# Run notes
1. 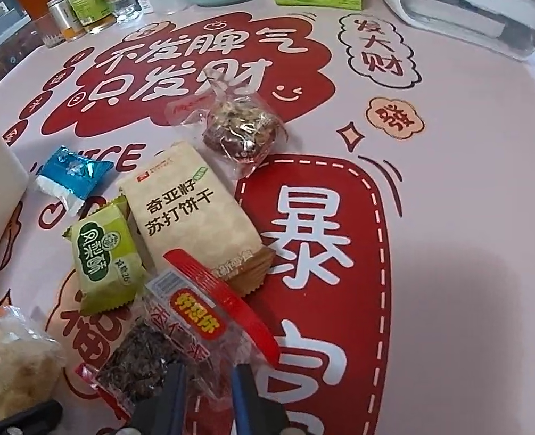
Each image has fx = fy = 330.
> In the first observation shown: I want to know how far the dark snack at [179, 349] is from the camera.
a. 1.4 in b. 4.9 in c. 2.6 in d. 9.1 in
b
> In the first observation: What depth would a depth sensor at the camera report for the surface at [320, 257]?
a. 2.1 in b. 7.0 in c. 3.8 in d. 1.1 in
b
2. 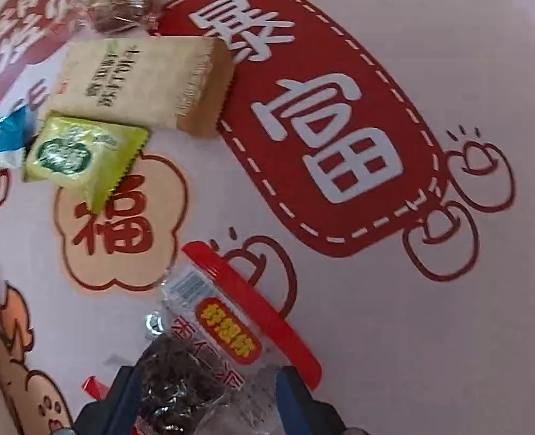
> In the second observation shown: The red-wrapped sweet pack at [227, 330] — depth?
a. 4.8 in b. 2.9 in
a
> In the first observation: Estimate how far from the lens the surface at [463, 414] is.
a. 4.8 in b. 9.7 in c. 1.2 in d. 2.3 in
a
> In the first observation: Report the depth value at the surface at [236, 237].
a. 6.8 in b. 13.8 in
a
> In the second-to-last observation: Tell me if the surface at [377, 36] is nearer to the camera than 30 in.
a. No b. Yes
b
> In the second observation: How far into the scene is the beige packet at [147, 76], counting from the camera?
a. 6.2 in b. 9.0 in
a
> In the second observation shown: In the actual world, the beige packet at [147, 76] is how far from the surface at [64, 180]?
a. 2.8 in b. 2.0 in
a
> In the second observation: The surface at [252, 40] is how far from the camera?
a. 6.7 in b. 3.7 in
a
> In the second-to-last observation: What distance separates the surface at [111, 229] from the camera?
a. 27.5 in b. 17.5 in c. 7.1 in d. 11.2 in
c
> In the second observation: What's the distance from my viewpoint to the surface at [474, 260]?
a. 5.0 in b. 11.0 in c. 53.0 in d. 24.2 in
a
